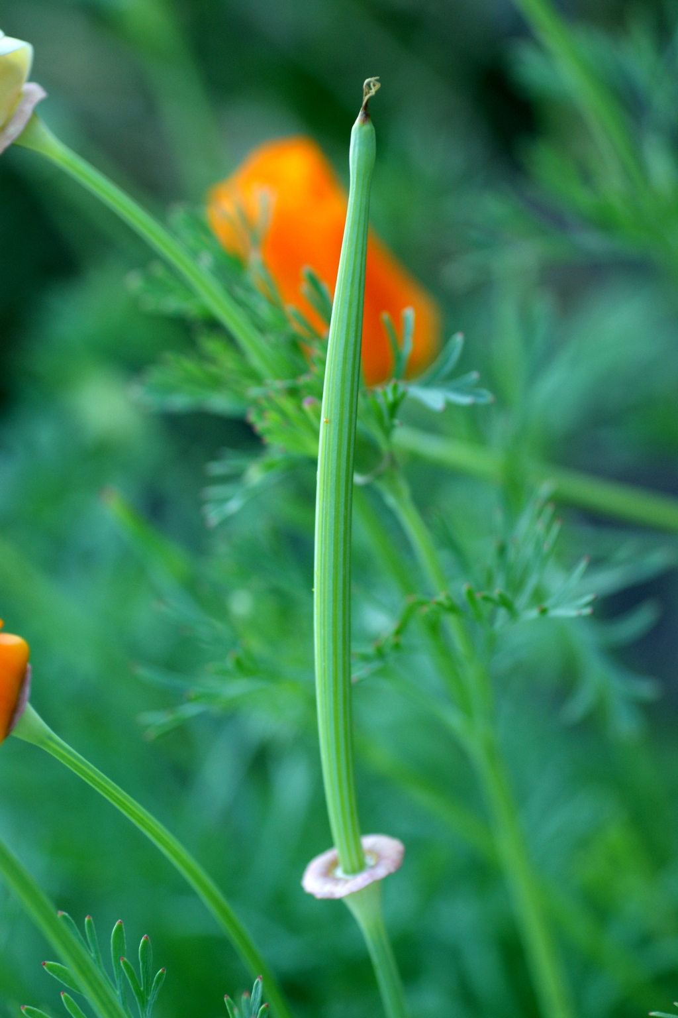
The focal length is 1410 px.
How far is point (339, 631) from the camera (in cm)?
13.5
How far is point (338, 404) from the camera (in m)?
0.131
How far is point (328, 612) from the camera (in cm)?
13.4
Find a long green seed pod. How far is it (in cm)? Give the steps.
Location: (339, 500)
Opposite edges: (345, 873), (369, 79)
Size in the image = sqrt((369 - 345)^2 + (873 - 79)^2) = 794 px
Real size ≈ 7.5 cm
Distance from the camera = focal length * real size / size in the image = 1410 * 7.5 / 794 = 13.3 cm
